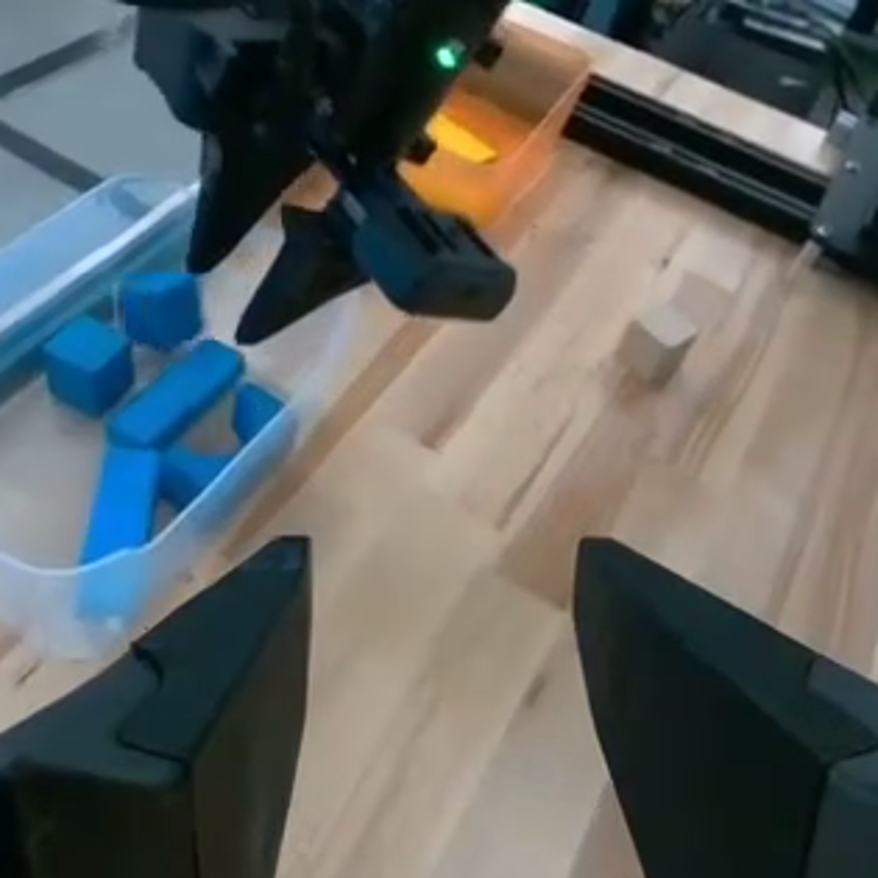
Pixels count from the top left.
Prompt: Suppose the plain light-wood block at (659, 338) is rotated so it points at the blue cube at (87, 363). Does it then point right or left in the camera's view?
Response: left

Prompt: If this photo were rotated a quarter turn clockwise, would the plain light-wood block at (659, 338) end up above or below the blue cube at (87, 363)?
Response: below

